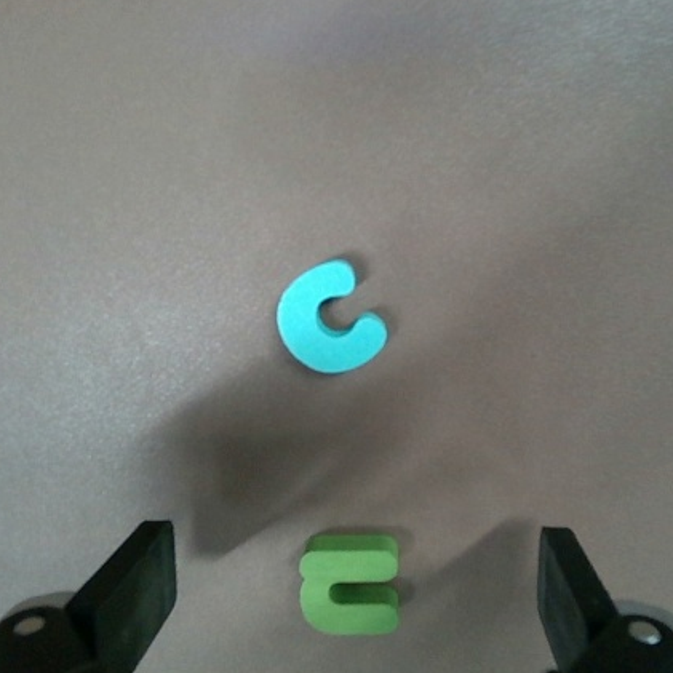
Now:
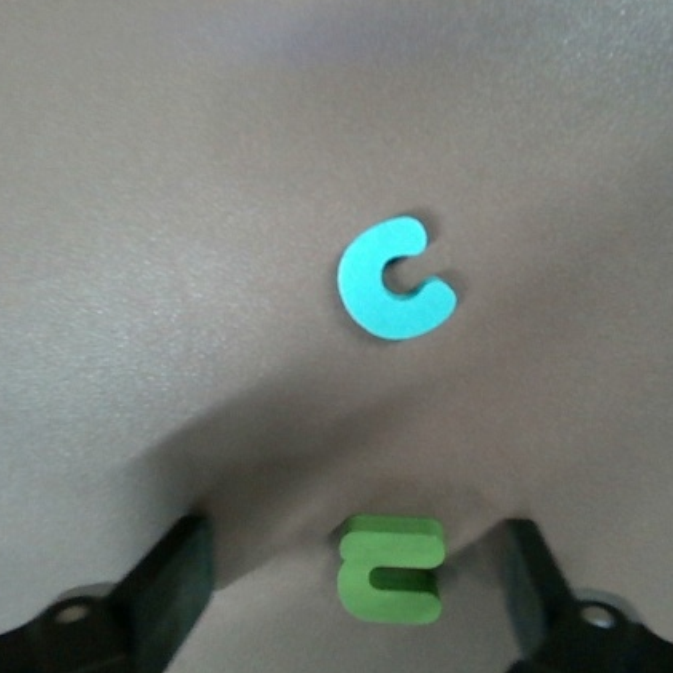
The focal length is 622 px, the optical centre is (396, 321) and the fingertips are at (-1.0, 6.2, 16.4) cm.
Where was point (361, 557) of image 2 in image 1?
[320, 575]
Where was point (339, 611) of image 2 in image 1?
[305, 624]
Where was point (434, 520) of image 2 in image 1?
[388, 535]
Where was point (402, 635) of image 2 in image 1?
[366, 645]
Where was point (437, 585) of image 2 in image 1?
[397, 598]
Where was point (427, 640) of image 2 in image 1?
[392, 649]
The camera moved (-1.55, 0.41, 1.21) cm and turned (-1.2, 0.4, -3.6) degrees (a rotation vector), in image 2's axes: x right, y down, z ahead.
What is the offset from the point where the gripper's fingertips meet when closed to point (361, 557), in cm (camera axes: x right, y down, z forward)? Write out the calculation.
In image 1: (320, 575)
Lens distortion: small
Without the rotation = (320, 575) rotated by (1.2, -0.4, 3.6) degrees = (301, 555)
Parallax in x = 301 − 361 = -60 px
Pixels from centre = 301 − 396 = -95 px
Depth = (focal length × move right − pixels from centre × move ahead) / parallax = (622 × (-1.55) − (-95) × 1.21) / (-60) = (-964.1 − (-114.95)) / (-60) = -849.15 / (-60) = 14.2 cm
Right of the camera = (x − centre x) × depth / focal length = (361 − 396) × 14.2 / 622 = -0.8 cm
Down from the camera = (y − centre y) × depth / focal length = (557 − 321) × 14.2 / 622 = 5.4 cm
From the fingertips = (right, down, depth) − fingertips = (-0.8, 5.4, 14.2) − (-1.0, 6.2, 16.4) = (0.2, -0.8, -2.2) cm
Between the fingers? yes
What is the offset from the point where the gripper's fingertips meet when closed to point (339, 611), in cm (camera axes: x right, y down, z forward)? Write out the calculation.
In image 1: (305, 624)
Lens distortion: small
Without the rotation = (305, 624) rotated by (1.2, -0.4, 3.6) degrees = (283, 602)
Parallax in x = 283 − 339 = -56 px
Pixels from centre = 283 − 396 = -113 px
Depth = (focal length × move right − pixels from centre × move ahead) / parallax = (622 × (-1.55) − (-113) × 1.21) / (-56) = (-964.1 − (-136.73)) / (-56) = -827.37 / (-56) = 14.8 cm
Right of the camera = (x − centre x) × depth / focal length = (339 − 396) × 14.8 / 622 = -1.4 cm
Down from the camera = (y − centre y) × depth / focal length = (611 − 321) × 14.8 / 622 = 6.9 cm
From the fingertips = (right, down, depth) − fingertips = (-1.4, 6.9, 14.8) − (-1.0, 6.2, 16.4) = (-0.4, 0.7, -1.6) cm
Between the fingers? yes
